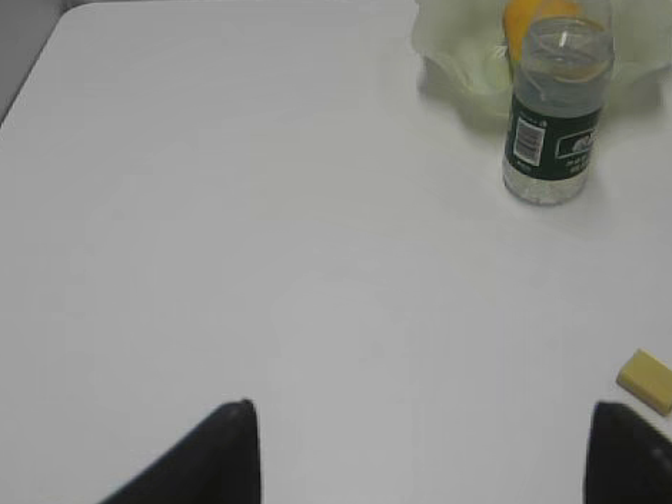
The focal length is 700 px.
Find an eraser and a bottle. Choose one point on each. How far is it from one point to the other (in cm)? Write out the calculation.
Eraser: pixel (656, 385), depth ≈ 37.8 cm
Bottle: pixel (562, 75), depth ≈ 41.5 cm
Gap in the image plane ≈ 18.1 cm
Depth gap = 41.5 - 37.8 = 3.7 cm
Straight-line distance = √(gap in the image plane² + depth gap²) = √(18.1² + 3.7²) = 18.5 cm
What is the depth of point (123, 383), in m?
0.40
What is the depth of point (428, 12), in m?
0.57
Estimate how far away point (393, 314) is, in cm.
42.7
